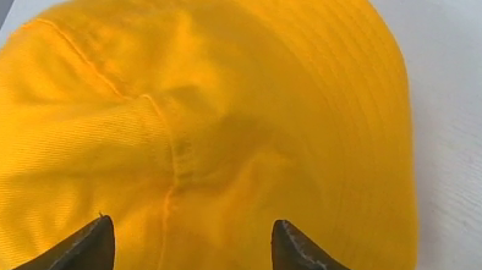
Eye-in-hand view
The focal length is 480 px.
Along the gripper's forward direction, how far do the fingertips have left to the yellow hat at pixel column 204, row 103 in cm?
Answer:
~4.0 centimeters
